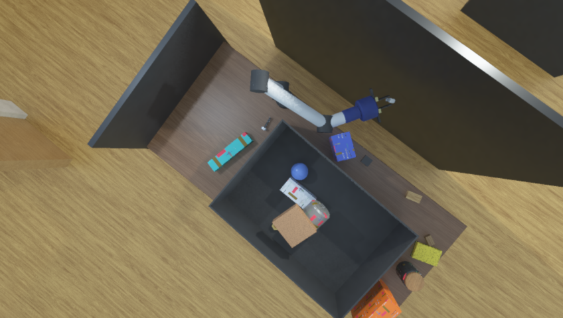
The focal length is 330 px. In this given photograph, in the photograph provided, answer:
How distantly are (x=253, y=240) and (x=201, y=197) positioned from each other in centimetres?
104.4

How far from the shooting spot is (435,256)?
127.2 cm

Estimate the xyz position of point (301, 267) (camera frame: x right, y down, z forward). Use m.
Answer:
(0.081, 0.432, 1.311)

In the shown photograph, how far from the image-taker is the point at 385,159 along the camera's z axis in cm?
201.9

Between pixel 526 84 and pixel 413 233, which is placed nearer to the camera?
pixel 413 233

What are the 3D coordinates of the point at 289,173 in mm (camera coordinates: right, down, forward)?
(34, 58, 1343)

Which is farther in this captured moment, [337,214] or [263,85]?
[337,214]

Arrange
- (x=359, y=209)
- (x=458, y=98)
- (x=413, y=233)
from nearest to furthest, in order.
(x=458, y=98) → (x=413, y=233) → (x=359, y=209)

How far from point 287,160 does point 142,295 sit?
5.113ft

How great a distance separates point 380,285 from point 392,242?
0.541ft

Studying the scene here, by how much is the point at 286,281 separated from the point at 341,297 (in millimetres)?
904

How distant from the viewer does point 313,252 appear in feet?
4.40

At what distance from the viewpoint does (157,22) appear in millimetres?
2139

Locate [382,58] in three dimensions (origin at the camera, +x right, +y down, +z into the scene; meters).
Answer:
(0.328, -0.328, 1.074)

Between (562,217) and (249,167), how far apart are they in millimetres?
1910

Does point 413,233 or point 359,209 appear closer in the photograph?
point 413,233

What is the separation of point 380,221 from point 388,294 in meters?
0.27

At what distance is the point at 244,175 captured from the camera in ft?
4.37

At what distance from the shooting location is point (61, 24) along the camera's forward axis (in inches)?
86.71

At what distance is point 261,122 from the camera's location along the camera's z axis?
135.2 centimetres

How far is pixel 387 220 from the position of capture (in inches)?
51.55

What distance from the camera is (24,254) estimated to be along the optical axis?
7.428 ft

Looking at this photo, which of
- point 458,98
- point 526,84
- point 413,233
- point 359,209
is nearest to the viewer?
point 458,98
